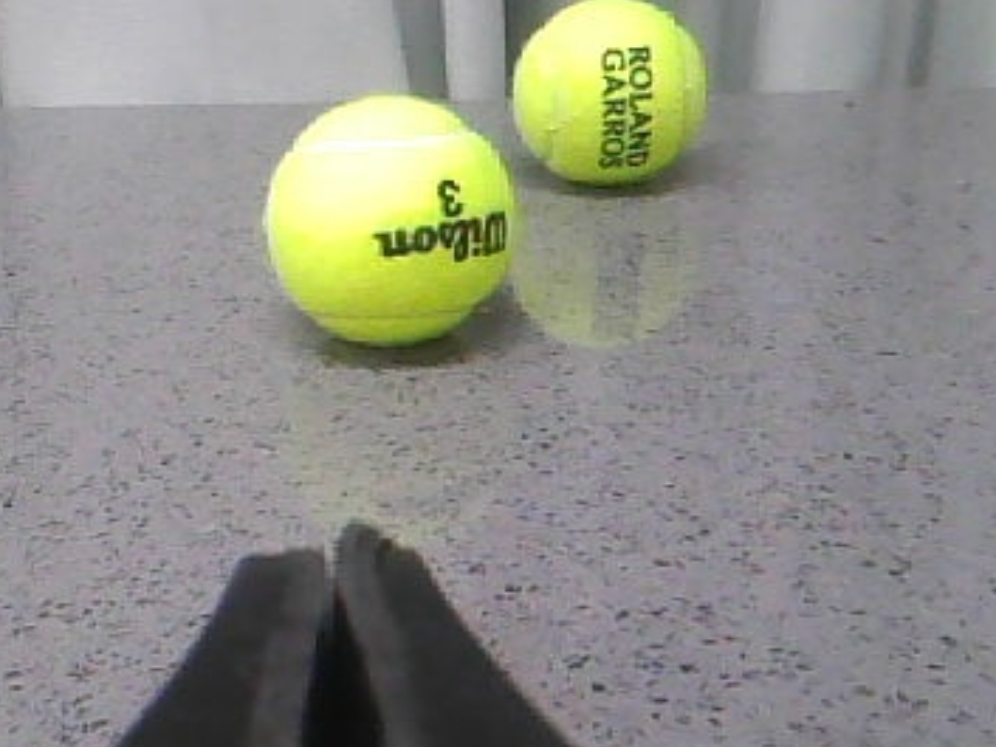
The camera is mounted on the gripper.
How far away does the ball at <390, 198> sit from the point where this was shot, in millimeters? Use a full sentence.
The range from the camera to the ball at <390, 198> is 346 millimeters.
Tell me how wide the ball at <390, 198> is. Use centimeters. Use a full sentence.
The physical width of the ball at <390, 198> comes out to 6.4 centimeters.
